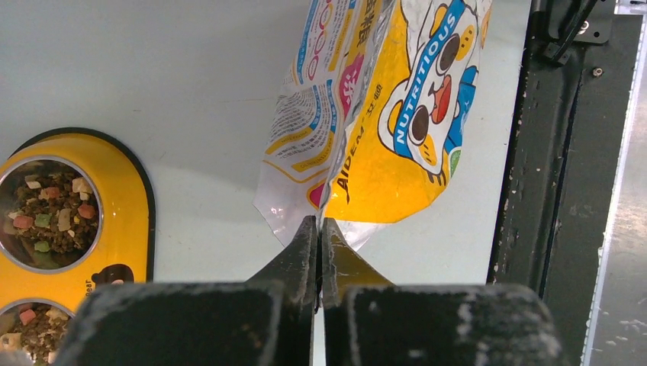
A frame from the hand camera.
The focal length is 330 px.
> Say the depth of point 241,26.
Around 40.5 cm
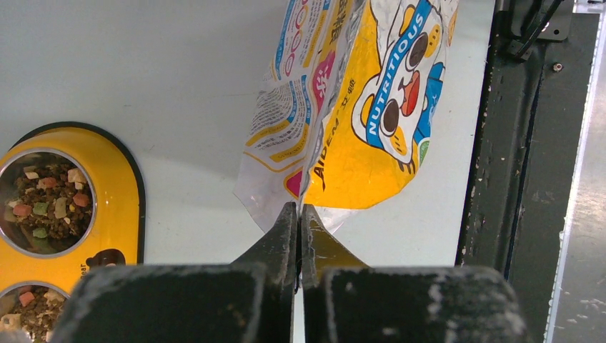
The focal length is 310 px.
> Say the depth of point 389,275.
Around 3.4 cm
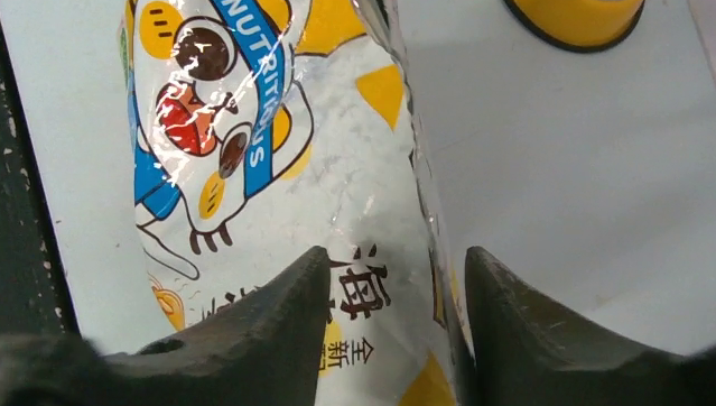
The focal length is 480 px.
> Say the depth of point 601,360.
Around 6.4 cm
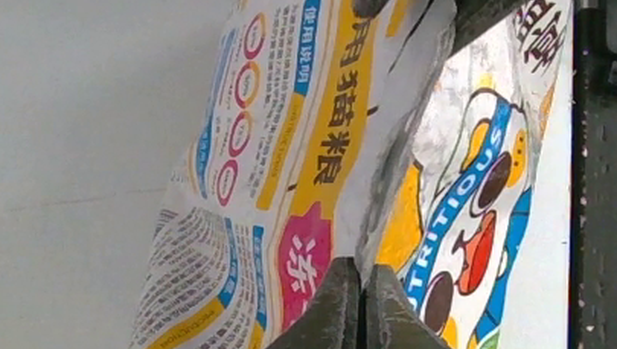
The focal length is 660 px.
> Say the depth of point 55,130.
Around 42.2 cm
